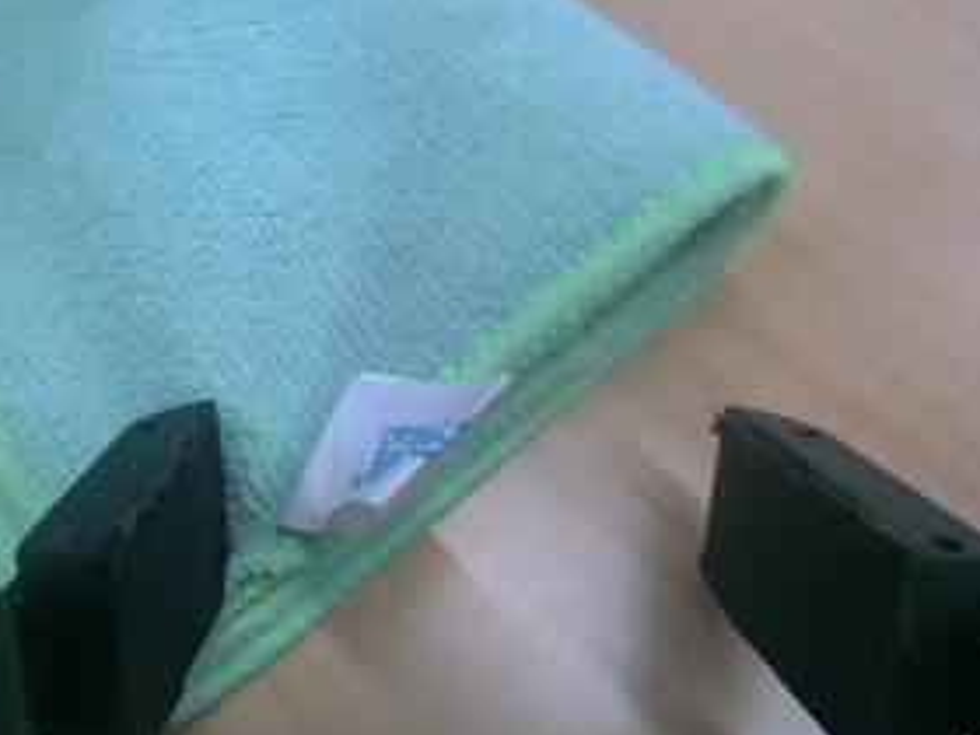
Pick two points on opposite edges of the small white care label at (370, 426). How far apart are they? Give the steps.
Physical span ≈ 1.3 cm
Opposite edges: (341, 400), (421, 473)
Span in the image = √((421 - 341)² + (473 - 400)²) = 108 px
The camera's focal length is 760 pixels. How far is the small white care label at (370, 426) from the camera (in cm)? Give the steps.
Depth = focal length · physical span / span in the image = 760 · 1.3 / 108 = 9.1 cm
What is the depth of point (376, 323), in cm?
9.9
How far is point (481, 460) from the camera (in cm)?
11.2
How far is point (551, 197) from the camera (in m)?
0.100
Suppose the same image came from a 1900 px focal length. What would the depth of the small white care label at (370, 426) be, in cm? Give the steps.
Depth = focal length · physical span / span in the image = 1900 · 1.3 / 108 = 22.9 cm
